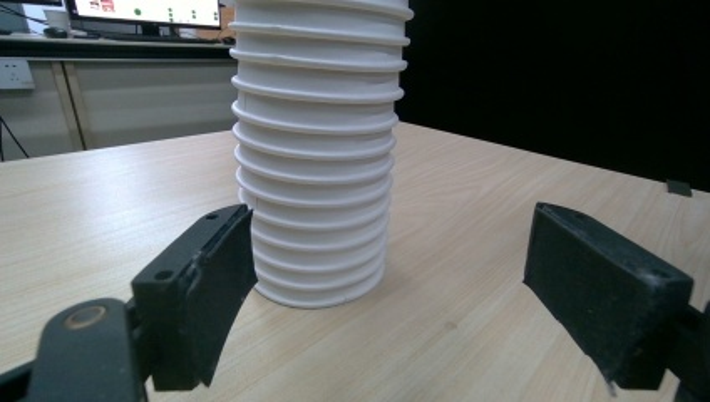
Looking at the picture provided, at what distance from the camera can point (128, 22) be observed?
160.1cm

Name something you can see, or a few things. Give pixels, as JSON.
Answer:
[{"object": "wall socket", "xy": [14, 74]}, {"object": "monitor", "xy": [143, 9]}]

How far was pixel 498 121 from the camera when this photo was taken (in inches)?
26.25

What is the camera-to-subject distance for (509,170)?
1.441 feet

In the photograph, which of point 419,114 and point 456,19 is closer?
point 456,19

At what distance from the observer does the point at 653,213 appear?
347 mm

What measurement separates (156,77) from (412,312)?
1583mm

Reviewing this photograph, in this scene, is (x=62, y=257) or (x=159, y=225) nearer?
(x=62, y=257)

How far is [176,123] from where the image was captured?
60.75 inches

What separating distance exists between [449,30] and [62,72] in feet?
4.274

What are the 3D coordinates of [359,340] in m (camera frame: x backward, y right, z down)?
(-0.179, 0.002, 0.069)

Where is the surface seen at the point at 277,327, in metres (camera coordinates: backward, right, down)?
(-0.184, -0.040, 0.064)

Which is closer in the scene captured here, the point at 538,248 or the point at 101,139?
the point at 538,248

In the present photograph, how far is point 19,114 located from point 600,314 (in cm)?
163.6

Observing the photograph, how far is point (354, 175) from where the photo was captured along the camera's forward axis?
17.6 centimetres

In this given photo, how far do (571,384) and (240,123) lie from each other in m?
0.195

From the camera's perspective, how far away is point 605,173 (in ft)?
1.498

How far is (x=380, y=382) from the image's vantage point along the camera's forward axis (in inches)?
6.19
